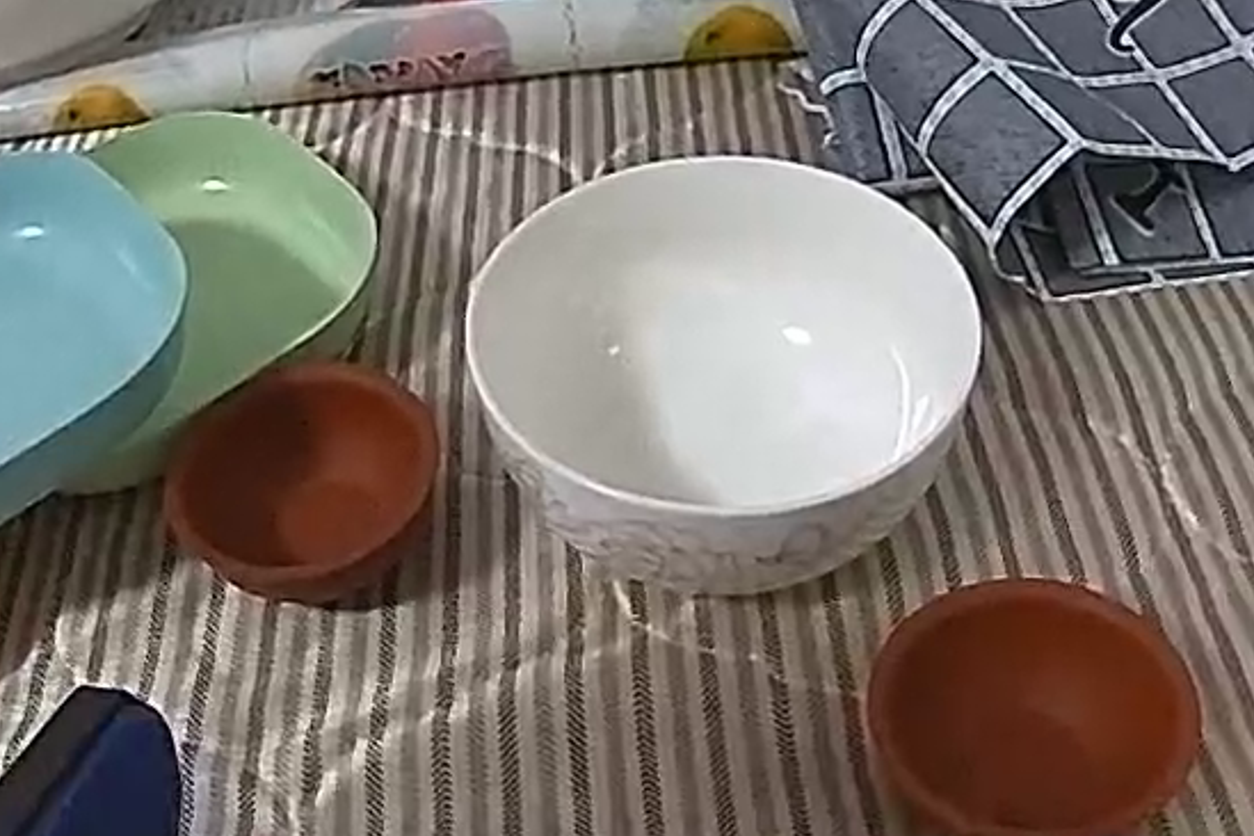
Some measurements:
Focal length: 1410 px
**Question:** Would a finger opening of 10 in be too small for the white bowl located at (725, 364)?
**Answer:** no

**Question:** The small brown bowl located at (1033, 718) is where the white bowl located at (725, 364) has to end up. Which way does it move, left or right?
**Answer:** right

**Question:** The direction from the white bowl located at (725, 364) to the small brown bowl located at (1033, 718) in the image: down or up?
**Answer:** down

